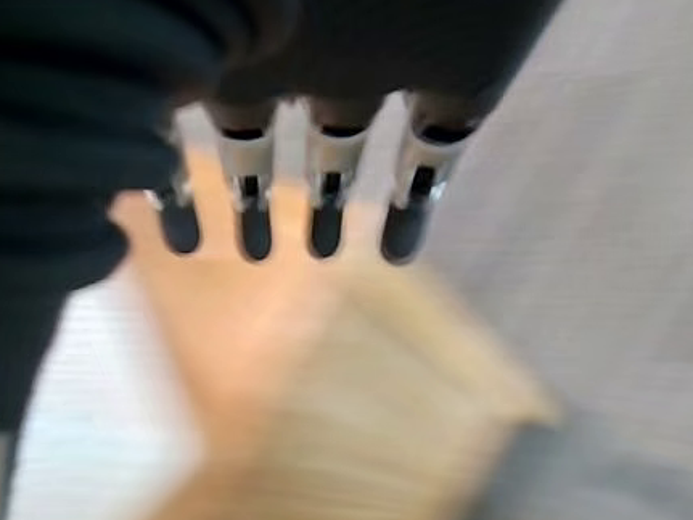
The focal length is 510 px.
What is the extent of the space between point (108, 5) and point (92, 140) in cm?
1.3

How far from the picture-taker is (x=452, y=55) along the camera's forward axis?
3.28 inches

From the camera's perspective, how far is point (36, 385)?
60mm

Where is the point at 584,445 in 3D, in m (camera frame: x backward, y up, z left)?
(-0.600, -0.212, -0.267)

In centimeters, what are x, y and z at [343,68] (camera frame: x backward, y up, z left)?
(-8.4, 2.9, 0.1)

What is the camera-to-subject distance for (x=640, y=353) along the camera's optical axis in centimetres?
62.1

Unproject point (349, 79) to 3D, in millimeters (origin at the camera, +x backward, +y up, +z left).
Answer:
(-87, 28, 0)

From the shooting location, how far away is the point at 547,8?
0.08m

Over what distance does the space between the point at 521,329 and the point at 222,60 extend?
2.203 feet

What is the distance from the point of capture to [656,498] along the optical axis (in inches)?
21.94

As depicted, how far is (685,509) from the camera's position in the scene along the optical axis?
545 mm

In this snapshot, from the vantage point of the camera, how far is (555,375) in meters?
0.64

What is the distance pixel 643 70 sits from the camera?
76.3 cm

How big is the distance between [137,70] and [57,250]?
0.02 meters

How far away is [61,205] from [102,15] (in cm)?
1.9

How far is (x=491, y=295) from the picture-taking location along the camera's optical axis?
0.72m
